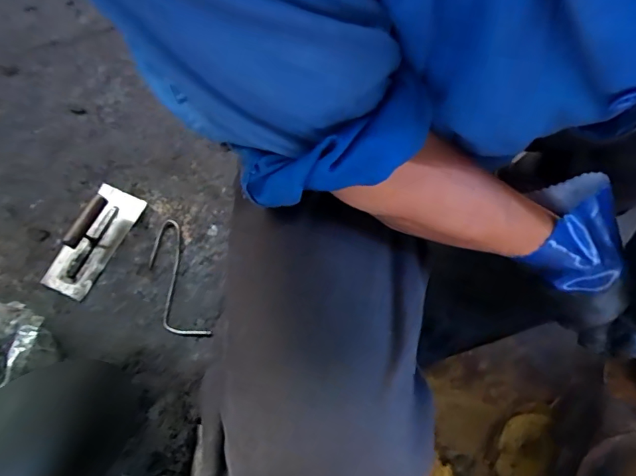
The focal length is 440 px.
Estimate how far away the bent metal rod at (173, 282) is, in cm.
73.3
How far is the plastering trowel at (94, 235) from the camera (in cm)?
72.8
